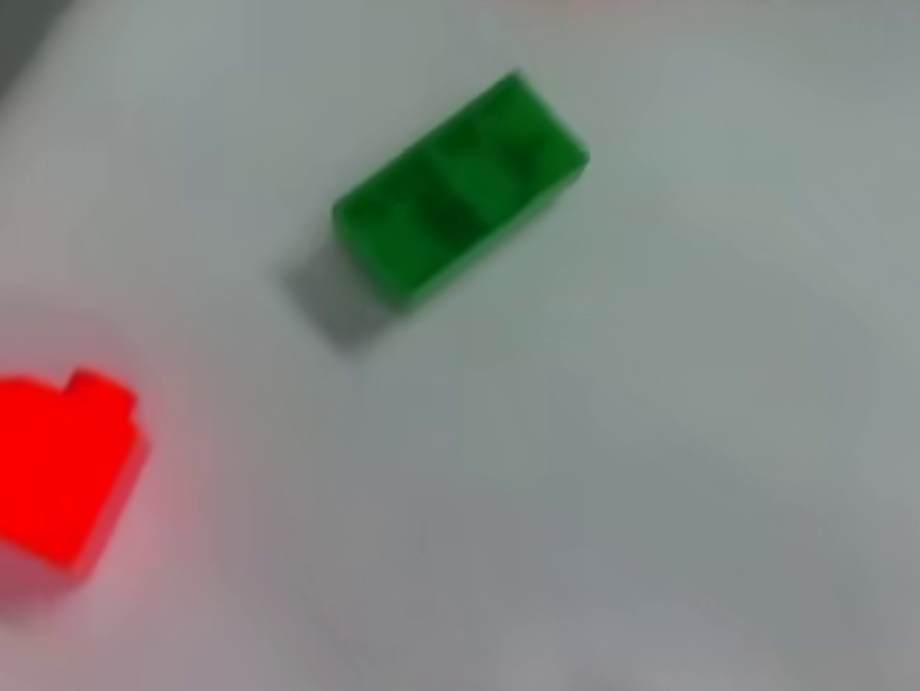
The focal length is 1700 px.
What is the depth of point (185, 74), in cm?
23.8
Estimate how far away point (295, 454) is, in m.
0.222
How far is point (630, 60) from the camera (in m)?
0.240
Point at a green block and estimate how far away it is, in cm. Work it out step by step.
Pixel: (499, 158)
Edges: (361, 264), (554, 120)
Span in pixels = √((554 - 361)² + (264 - 120)²) = 241 px
True span ≈ 3.2 cm
Distance from the camera = focal length · true span / span in pixels = 1700 · 3.2 / 241 = 22.6 cm
